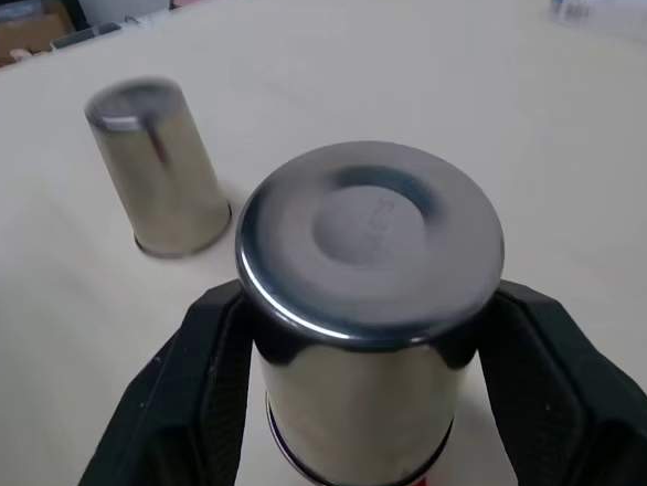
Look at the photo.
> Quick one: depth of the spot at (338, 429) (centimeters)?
The spot at (338, 429) sits about 8.3 centimeters away.
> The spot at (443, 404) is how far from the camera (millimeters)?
Looks like 85 millimeters.
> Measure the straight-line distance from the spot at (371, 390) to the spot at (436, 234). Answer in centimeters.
Approximately 3.0 centimeters.
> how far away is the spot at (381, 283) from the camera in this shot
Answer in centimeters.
7.3 centimeters from the camera.
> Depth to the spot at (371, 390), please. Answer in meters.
0.074 meters.
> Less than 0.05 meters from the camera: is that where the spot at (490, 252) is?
Nope.
